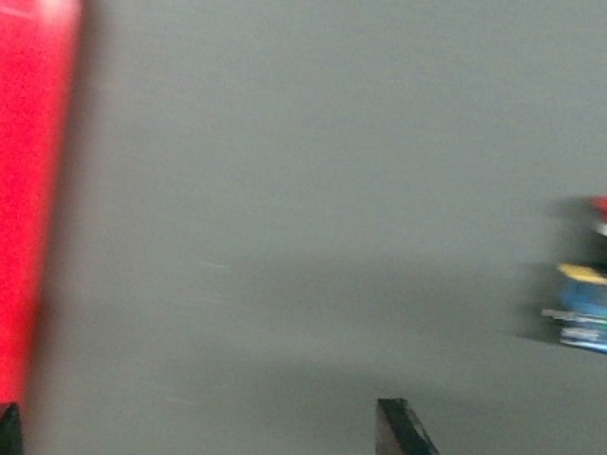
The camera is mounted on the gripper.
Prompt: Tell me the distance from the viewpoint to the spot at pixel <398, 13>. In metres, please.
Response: 0.315 metres

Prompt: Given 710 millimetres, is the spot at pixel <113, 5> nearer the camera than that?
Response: yep

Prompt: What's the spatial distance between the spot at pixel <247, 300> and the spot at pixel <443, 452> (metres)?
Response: 0.146 metres

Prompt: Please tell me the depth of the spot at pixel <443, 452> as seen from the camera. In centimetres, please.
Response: 36.7 centimetres

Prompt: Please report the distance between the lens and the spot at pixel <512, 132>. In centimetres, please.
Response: 33.0 centimetres

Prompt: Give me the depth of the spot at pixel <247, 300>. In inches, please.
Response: 13.6 inches

